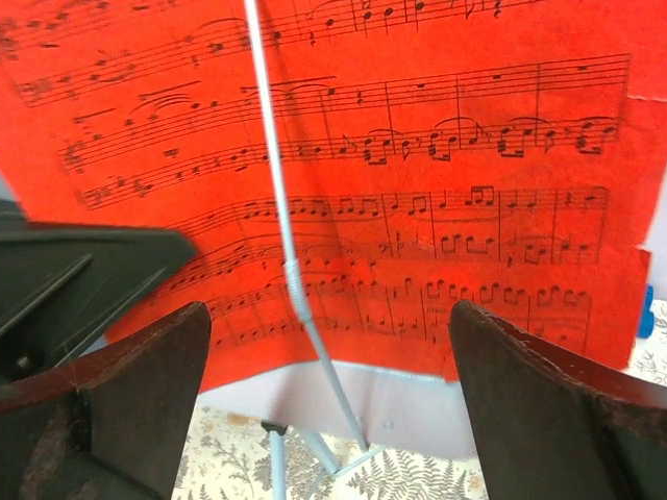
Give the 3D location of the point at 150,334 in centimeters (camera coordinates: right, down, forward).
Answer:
(-4.4, 2.1, 10.9)

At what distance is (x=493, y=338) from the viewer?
11.0cm

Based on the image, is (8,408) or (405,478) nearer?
(8,408)

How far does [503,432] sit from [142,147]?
0.450 ft

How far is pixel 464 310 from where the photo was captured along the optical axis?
135 mm

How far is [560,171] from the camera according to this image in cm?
12.8

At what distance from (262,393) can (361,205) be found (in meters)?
0.110

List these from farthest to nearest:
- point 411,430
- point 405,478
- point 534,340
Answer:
point 405,478 → point 411,430 → point 534,340

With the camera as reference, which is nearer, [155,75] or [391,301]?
[155,75]

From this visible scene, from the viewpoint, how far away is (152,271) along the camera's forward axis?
16.9 centimetres

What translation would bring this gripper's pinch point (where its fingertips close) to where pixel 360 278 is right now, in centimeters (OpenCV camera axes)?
(1.2, -0.9, 2.8)

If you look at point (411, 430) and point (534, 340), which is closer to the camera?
point (534, 340)

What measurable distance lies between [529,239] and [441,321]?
0.168ft

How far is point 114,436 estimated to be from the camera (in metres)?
0.084

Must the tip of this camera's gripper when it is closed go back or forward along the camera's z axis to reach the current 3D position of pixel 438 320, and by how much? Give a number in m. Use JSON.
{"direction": "forward", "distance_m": 0.028}

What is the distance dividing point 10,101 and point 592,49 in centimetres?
16.7

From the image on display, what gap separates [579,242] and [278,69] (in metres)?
0.105

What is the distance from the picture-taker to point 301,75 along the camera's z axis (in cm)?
13.1

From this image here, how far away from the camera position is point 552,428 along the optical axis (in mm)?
81

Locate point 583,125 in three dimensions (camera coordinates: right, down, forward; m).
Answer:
(0.066, -0.033, 0.120)

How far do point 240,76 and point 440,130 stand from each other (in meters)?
0.064

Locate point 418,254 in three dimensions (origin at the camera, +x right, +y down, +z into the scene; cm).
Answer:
(3.0, 0.2, 16.0)

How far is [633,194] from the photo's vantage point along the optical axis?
12.4cm

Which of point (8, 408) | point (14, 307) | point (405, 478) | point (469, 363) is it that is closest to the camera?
point (8, 408)

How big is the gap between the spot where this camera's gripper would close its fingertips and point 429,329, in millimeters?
54

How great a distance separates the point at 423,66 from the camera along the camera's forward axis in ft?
0.403

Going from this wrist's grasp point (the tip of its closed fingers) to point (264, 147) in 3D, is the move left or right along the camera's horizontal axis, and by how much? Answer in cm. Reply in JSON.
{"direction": "left", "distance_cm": 2.2}
